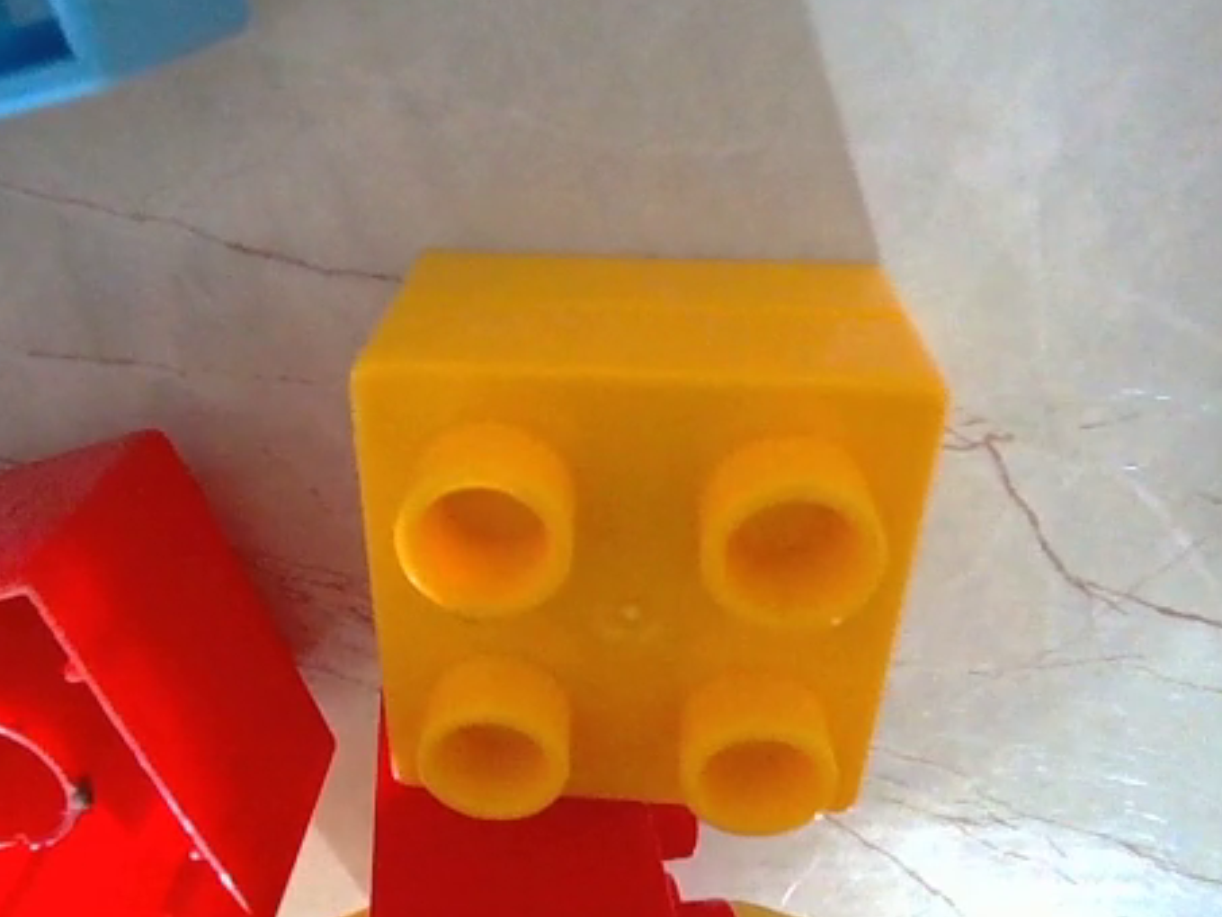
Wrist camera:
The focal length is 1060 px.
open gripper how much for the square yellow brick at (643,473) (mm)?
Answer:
31 mm
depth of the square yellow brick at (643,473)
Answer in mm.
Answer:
57 mm
